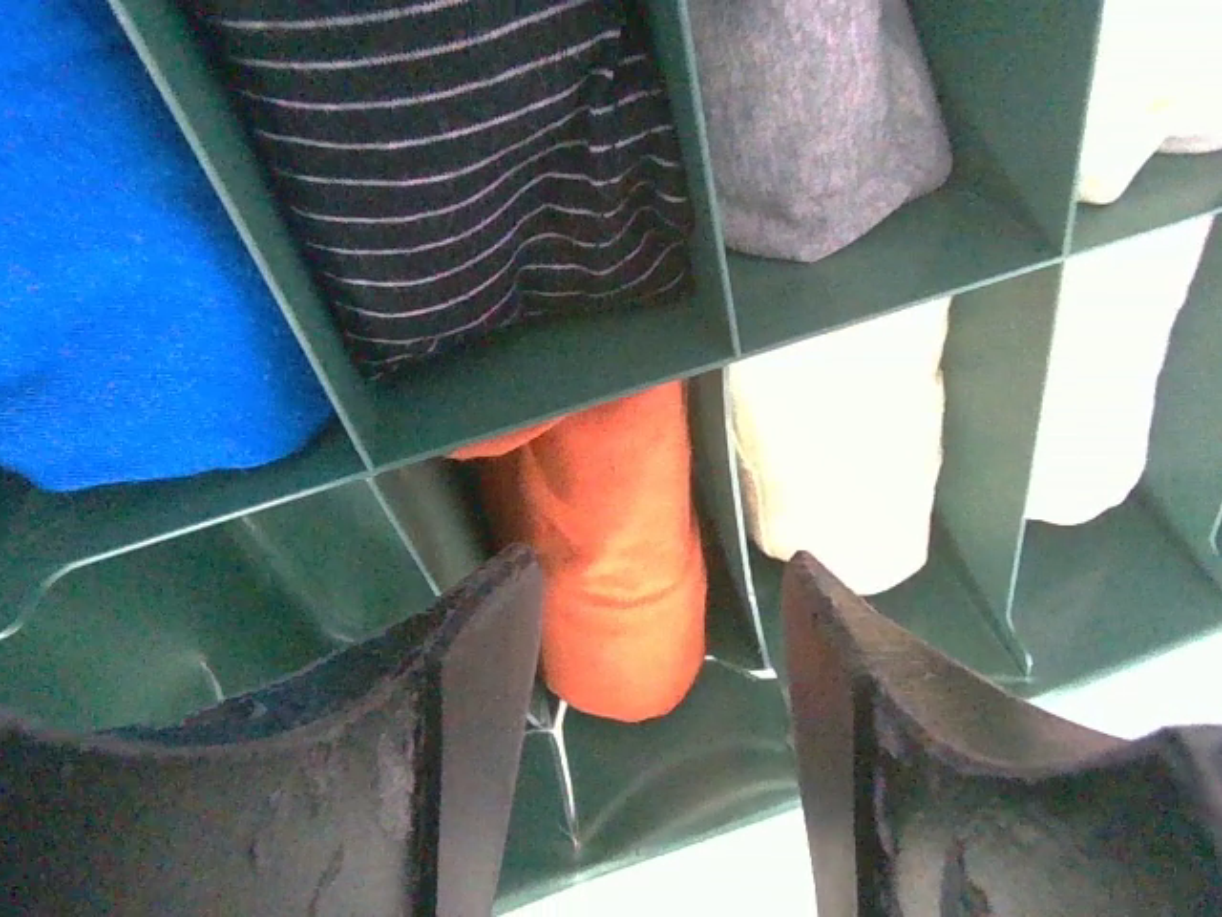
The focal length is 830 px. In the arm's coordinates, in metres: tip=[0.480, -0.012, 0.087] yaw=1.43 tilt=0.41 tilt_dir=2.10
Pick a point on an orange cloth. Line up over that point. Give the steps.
Orange cloth: pixel (585, 476)
Where the gripper would land: (635, 507)
Error right in the image ≈ -0.008 m
Error up in the image ≈ 0.009 m
Image right, in the arm's axes = (cos(yaw), sin(yaw)) = (cos(1.43), sin(1.43)) = (0.140, 0.990)
Image up, in the arm's axes = (-sin(yaw), cos(yaw)) = (-0.990, 0.140)
Move = error right * image right + error up * image up = -0.008 * (0.140, 0.990) + 0.009 * (-0.990, 0.140) = (-0.010, -0.007) m
New position = tip + move = (0.480, -0.012) + (-0.010, -0.007) = (0.470, -0.019) m
Length of the move = sqrt((-0.010)^2 + (-0.007)^2) = 0.012 m
Lined up before moving (within 0.02 m)? 0.012 < 0.02, so yes
